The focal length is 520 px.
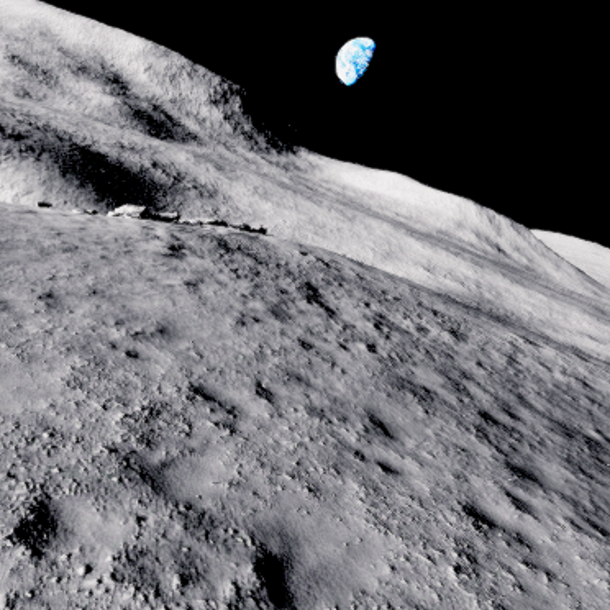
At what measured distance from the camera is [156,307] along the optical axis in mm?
10811

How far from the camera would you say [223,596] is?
4.17 metres

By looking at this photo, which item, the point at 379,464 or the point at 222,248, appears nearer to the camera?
the point at 379,464

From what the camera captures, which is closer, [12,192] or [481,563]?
[481,563]

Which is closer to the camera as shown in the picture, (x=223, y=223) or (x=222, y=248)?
(x=222, y=248)

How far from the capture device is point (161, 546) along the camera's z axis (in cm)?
454

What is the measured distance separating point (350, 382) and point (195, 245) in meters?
10.7

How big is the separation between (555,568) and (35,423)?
5973mm

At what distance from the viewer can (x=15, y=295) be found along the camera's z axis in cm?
922

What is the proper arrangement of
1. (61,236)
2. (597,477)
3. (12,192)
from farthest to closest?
(12,192)
(61,236)
(597,477)

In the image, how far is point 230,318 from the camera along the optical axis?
37.8ft

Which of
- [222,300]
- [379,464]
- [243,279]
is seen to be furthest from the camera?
[243,279]

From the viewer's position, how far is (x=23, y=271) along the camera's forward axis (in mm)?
10571

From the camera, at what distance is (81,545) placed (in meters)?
4.35

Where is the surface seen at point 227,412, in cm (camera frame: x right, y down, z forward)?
(-100, 148, 727)

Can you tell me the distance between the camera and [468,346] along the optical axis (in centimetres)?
1642

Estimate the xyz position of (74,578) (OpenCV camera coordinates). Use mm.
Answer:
(-1652, 2018, 4030)

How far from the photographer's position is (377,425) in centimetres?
825

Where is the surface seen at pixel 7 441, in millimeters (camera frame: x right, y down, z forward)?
(-2789, 1335, 5419)

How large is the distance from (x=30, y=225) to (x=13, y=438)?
10118mm

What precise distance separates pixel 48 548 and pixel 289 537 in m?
2.01

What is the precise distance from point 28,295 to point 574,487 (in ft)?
31.4

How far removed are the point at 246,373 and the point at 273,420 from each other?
159 cm
